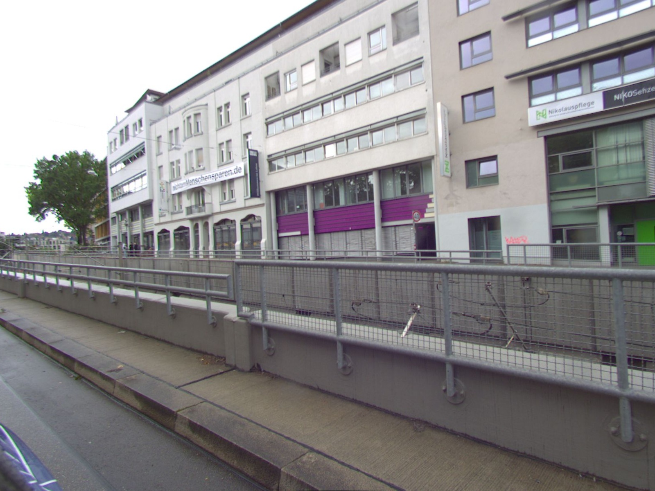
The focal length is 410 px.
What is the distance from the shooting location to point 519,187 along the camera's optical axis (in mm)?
21070

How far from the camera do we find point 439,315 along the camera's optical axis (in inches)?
456

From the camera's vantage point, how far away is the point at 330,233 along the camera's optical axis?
31.1m

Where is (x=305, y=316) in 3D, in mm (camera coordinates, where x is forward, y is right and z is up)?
(15823, -856, -2669)

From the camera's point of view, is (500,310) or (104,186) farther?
(104,186)

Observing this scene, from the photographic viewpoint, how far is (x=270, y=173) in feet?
112

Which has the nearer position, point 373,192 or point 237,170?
point 373,192

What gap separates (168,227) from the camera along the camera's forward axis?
46303 mm

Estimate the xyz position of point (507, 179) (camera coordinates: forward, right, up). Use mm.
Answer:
(21476, 9584, 3410)

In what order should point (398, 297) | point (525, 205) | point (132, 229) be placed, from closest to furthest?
point (398, 297), point (525, 205), point (132, 229)

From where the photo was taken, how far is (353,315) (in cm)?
1373

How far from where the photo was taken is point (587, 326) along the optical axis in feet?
29.7

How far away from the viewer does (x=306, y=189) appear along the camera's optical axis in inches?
1347

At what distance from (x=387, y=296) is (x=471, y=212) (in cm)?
1224

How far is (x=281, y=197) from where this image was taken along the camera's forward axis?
1403 inches

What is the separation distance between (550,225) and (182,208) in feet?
119

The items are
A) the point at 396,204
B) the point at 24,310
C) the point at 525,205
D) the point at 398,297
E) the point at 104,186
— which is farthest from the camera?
the point at 104,186

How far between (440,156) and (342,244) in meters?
10.5

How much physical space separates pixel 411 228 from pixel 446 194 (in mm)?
3576

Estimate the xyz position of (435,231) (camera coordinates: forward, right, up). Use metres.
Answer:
(28.42, 7.61, 0.96)

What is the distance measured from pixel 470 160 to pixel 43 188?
2730 inches

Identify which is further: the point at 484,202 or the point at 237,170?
the point at 237,170

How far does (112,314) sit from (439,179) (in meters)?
20.5
